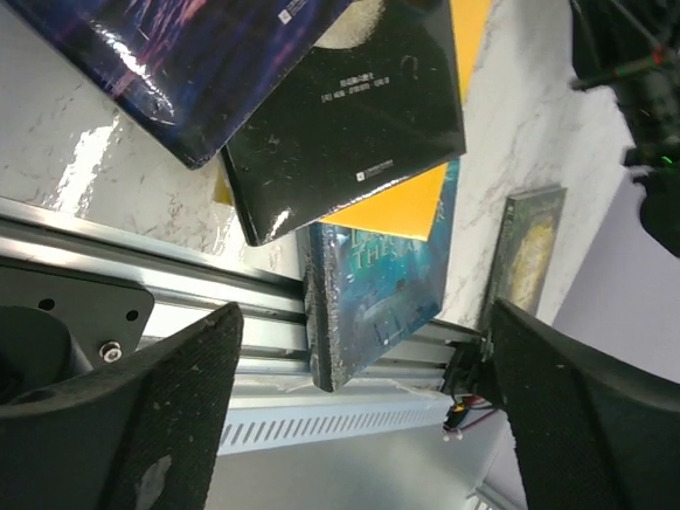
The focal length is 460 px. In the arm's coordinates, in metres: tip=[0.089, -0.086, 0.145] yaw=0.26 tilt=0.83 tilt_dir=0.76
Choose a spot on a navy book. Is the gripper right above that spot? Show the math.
Navy book: at (188, 48)
Spot straight below the gripper: (172, 192)
Offset right in the image ≈ -0.001 m
Offset up in the image ≈ 0.074 m
Image right, in the arm's axes = (cos(yaw), sin(yaw)) = (cos(0.26), sin(0.26)) = (0.966, 0.257)
Image up, in the arm's axes = (-sin(yaw), cos(yaw)) = (-0.257, 0.966)
Move = offset right × image right + offset up × image up = -0.001 × (0.966, 0.257) + 0.074 × (-0.257, 0.966) = (-0.020, 0.071) m
Target = tip + move = (0.089, -0.086) + (-0.020, 0.071) = (0.069, -0.015) m
Distance to move = √((-0.020)² + 0.071²) = 0.074 m
Lined up (within 0.02 m)? 0.074 ≥ 0.02, so no
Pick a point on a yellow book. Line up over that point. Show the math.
Yellow book: at (401, 211)
Spot straight below the gripper: (172, 192)
Offset right in the image ≈ 0.122 m
Offset up in the image ≈ -0.032 m
Image right, in the arm's axes = (cos(yaw), sin(yaw)) = (cos(0.26), sin(0.26)) = (0.966, 0.257)
Image up, in the arm's axes = (-sin(yaw), cos(yaw)) = (-0.257, 0.966)
Move = offset right × image right + offset up × image up = 0.122 × (0.966, 0.257) + (-0.032) × (-0.257, 0.966) = (0.126, 0.000) m
Target = tip + move = (0.089, -0.086) + (0.126, 0.000) = (0.215, -0.086) m
Distance to move = √(0.126² + 0.000²) = 0.126 m
Lined up already (within 0.02 m)? 0.126 ≥ 0.02, so no
